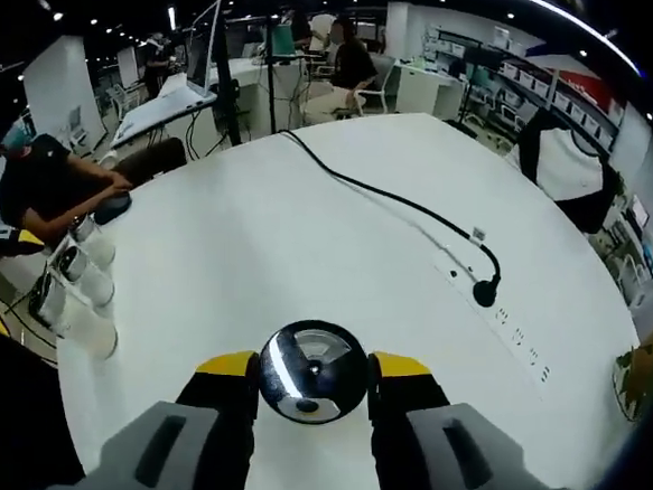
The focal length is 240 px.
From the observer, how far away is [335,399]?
9.0cm

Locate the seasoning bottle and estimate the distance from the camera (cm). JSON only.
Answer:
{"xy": [314, 373], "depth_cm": 9.6}

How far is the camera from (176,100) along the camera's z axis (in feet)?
1.469

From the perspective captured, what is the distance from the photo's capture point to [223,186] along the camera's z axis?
383 mm

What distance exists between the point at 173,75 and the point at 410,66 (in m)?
3.291

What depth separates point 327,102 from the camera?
1.615 metres

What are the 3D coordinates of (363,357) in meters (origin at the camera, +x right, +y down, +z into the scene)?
(0.019, 0.055, 0.105)

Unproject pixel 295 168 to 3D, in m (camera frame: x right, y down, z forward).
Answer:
(-0.058, -0.145, 0.426)

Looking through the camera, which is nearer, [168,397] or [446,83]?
[168,397]

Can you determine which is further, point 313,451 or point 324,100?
point 324,100

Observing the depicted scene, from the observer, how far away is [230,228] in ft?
1.046

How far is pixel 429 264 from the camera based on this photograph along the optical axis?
0.297 metres

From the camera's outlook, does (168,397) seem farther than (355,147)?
No

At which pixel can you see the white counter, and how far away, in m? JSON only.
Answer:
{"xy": [295, 250], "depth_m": 0.300}

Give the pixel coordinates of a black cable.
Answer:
(407,201)

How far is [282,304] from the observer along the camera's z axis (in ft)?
0.820

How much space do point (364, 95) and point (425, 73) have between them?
1598 mm

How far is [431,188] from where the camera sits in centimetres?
41.5

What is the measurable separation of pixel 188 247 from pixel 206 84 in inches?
14.76

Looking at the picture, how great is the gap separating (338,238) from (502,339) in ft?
0.874
